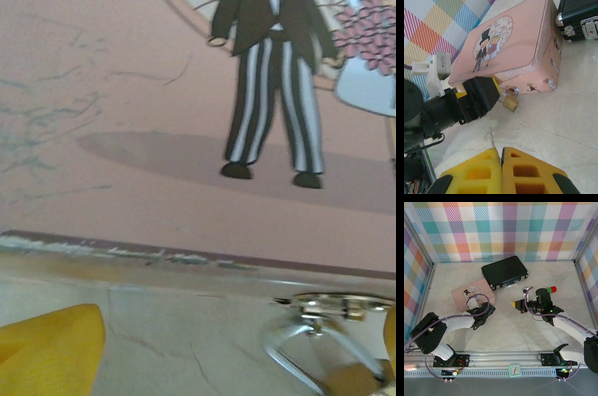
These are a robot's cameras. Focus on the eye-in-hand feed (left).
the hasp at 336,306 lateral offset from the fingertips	1 inch right
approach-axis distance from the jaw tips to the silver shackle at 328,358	1 inch
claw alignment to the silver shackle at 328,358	1 inch right and 2 inches down
